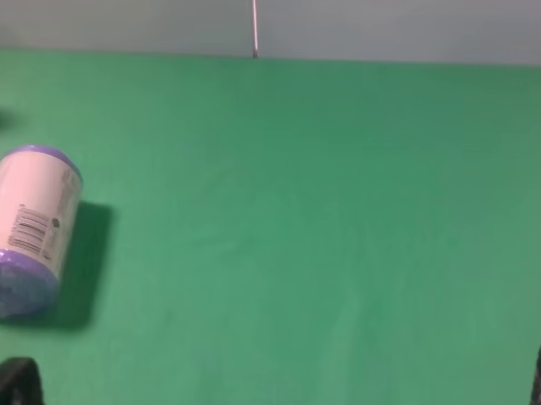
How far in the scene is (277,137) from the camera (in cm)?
58.0

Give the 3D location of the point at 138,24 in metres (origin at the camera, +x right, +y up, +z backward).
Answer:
(-0.133, 0.179, -0.650)

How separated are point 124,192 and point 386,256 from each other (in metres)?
0.219

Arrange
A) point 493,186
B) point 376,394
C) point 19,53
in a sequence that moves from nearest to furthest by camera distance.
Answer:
point 376,394, point 493,186, point 19,53

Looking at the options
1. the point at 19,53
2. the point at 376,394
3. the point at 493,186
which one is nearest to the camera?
the point at 376,394

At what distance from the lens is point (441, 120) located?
23.66 inches

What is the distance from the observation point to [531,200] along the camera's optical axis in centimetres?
52.8

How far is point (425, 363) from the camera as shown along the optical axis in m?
0.416

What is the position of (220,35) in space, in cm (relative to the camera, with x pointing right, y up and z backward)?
(-5.1, 17.0, -65.4)

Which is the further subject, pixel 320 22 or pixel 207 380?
pixel 320 22

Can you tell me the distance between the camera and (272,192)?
1.741 ft

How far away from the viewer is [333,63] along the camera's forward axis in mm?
666

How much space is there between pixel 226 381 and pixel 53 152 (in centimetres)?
21.4

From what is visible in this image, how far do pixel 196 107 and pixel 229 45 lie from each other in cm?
9.2

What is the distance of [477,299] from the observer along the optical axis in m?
0.454

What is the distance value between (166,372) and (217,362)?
3.3 centimetres

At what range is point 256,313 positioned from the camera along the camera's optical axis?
441 millimetres

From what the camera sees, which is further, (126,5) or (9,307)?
(126,5)

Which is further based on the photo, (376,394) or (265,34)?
(265,34)

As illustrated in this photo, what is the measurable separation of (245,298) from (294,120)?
8.28 inches

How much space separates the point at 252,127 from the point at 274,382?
0.263 meters

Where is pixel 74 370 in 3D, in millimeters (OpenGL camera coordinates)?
(-125, -108, -407)

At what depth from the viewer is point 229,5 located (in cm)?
63.0
